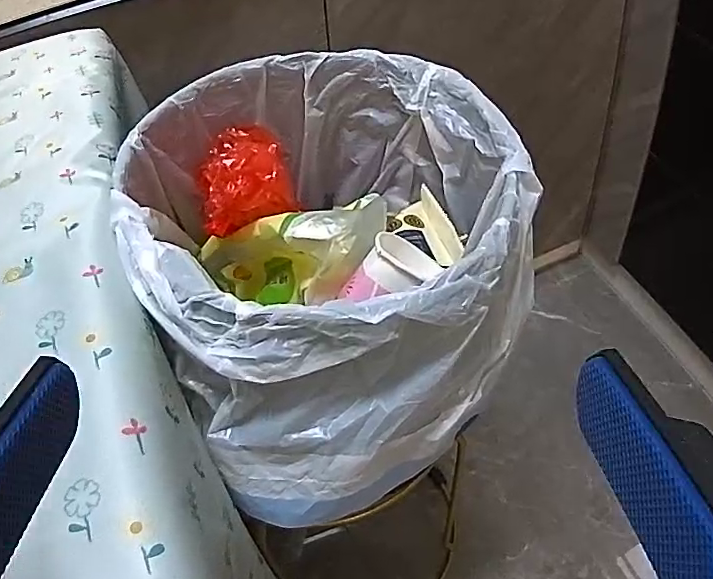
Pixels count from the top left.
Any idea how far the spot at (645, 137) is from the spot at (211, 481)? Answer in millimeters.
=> ~934 millimeters
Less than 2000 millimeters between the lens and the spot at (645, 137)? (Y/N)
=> Y
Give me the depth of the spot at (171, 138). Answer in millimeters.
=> ~405 millimeters
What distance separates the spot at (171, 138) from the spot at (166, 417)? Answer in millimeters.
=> ~221 millimeters
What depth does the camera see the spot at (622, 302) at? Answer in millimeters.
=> ~1192 millimeters
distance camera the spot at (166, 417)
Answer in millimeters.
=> ~260 millimeters
